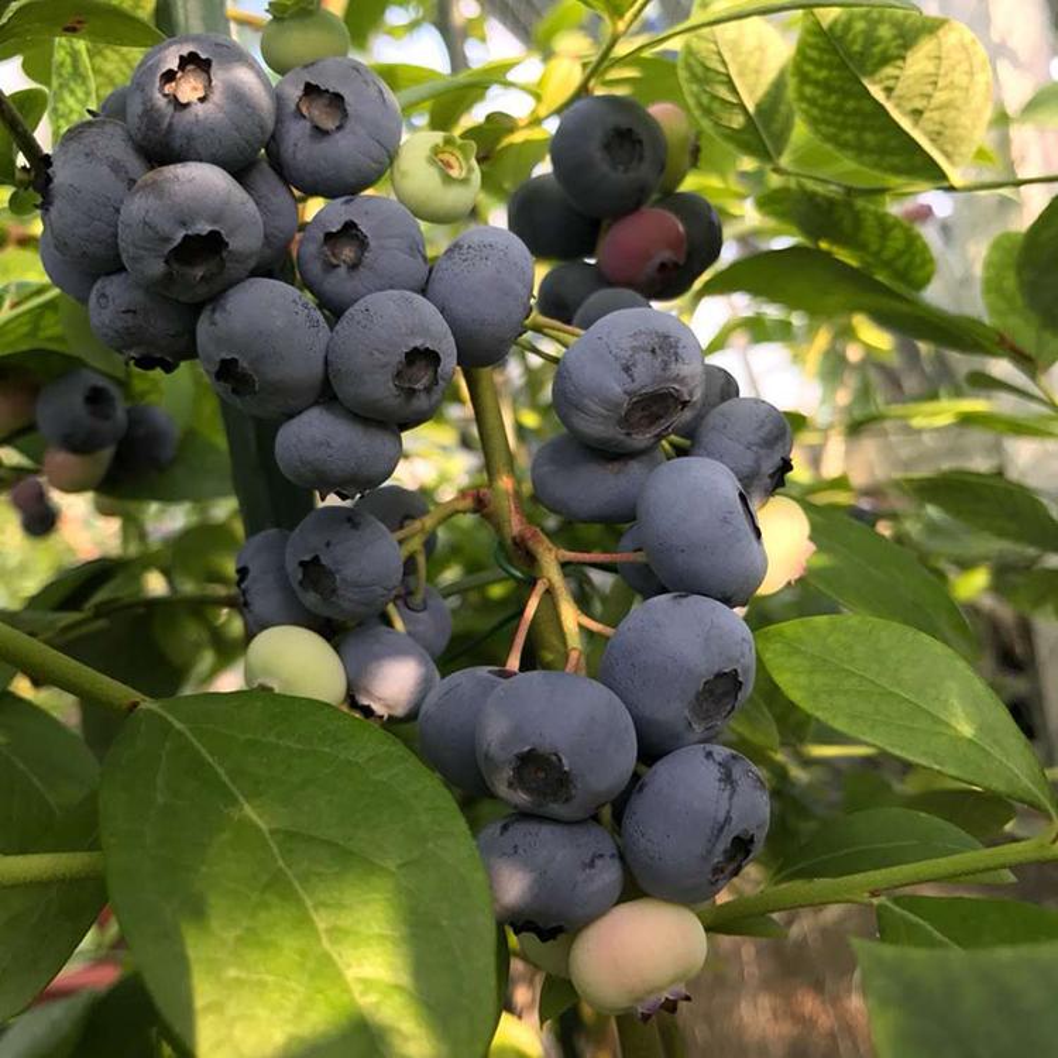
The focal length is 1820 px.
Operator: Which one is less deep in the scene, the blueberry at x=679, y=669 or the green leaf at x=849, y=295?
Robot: the blueberry
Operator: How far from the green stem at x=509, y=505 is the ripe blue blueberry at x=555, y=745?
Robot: 4.0 centimetres
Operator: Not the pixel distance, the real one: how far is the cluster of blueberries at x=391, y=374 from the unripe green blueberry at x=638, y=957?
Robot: 6.7 centimetres
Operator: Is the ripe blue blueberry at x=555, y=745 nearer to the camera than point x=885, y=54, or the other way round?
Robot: the ripe blue blueberry at x=555, y=745
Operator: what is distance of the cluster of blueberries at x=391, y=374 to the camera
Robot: 19.8 centimetres
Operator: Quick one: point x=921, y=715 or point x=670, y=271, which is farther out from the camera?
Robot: point x=670, y=271
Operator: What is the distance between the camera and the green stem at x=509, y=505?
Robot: 21.3 centimetres
